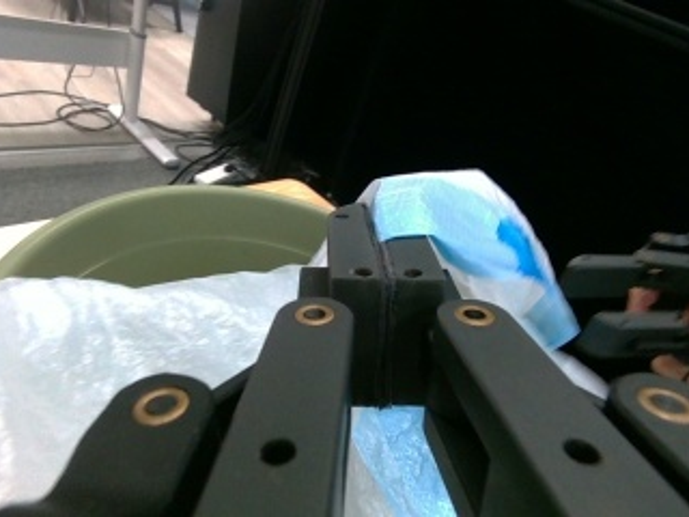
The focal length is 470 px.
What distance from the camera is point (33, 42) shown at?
1575mm

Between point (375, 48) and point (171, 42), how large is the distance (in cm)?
217.5

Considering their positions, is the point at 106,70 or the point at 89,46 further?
the point at 106,70

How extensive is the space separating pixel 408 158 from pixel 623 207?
25.20 inches

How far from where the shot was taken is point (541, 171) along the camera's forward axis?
48.05 inches

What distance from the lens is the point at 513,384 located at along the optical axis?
61 millimetres

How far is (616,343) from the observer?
211mm

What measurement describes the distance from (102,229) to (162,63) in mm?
2937

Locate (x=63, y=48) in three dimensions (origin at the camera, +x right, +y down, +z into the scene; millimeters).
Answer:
(-1008, -753, 1651)

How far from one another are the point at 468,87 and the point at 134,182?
1197 mm

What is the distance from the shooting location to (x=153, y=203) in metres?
0.237

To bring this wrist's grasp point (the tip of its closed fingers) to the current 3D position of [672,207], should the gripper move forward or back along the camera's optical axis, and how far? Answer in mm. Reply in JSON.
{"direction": "forward", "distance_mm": 936}

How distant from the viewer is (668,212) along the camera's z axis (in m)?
1.052

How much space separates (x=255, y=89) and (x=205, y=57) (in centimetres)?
29.2

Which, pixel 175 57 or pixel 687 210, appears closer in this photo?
pixel 687 210

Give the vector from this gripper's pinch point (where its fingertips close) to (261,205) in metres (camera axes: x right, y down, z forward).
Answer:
(-0.052, -0.026, 0.167)

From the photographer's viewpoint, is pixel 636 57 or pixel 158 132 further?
pixel 158 132

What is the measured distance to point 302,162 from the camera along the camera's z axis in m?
1.862

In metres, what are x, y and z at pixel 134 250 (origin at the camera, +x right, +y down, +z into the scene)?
(-0.108, -0.004, 0.239)

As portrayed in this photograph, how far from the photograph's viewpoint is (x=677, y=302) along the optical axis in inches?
10.20

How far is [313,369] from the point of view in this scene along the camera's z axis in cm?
6.3

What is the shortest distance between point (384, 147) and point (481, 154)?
0.354 m

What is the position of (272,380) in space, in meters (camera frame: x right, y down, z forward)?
(-0.009, 0.016, 0.061)

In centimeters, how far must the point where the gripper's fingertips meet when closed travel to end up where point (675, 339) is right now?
18.3

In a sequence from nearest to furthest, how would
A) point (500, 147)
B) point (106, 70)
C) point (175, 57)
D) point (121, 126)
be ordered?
point (500, 147) → point (121, 126) → point (106, 70) → point (175, 57)

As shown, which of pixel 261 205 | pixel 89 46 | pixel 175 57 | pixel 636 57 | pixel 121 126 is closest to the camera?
pixel 261 205

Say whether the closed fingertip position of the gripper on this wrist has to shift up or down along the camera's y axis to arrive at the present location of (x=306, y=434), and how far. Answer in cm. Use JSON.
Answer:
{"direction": "down", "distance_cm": 2.5}
